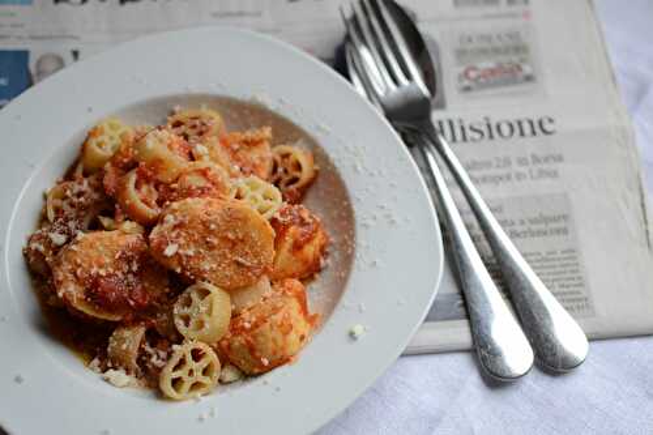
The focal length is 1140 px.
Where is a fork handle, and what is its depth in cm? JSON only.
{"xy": [523, 281], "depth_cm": 52.8}
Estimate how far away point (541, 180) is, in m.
0.578
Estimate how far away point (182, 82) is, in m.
0.536
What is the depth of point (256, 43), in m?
0.545
